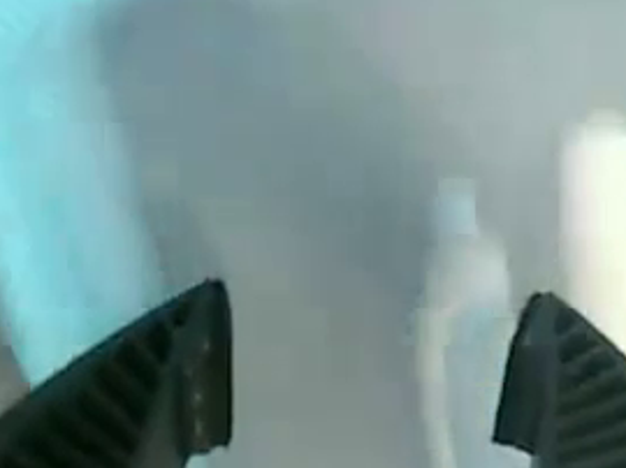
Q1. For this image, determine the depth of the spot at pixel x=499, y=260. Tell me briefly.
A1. Looks like 14.0 cm.

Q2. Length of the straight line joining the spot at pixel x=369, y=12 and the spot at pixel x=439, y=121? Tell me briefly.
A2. They're about 1.7 cm apart.

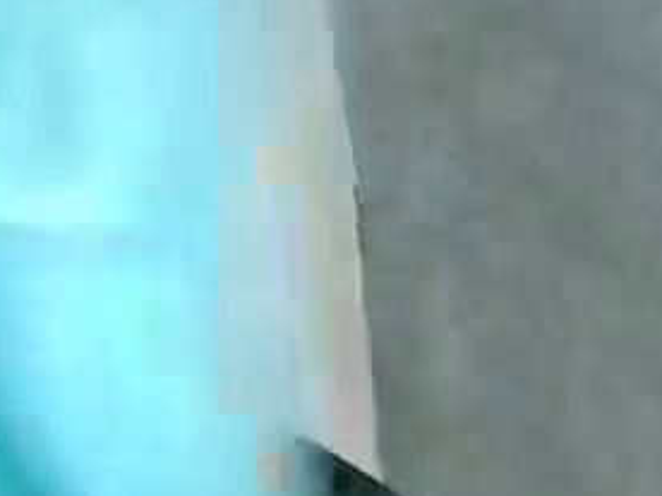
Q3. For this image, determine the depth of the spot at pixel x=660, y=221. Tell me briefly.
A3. Looks like 22.5 cm.

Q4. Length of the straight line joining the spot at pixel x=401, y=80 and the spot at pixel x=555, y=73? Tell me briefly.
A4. They're about 3.0 cm apart.

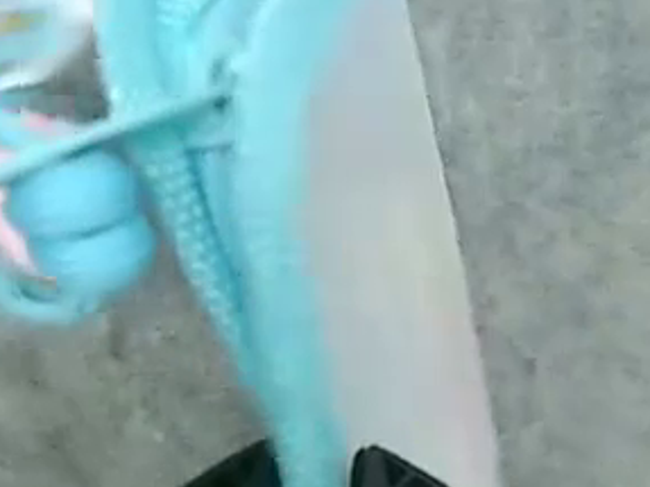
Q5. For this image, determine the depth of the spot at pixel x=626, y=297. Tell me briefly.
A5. Looks like 28.1 cm.

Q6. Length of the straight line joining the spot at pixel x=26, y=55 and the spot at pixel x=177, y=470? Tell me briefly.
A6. They're about 9.4 cm apart.

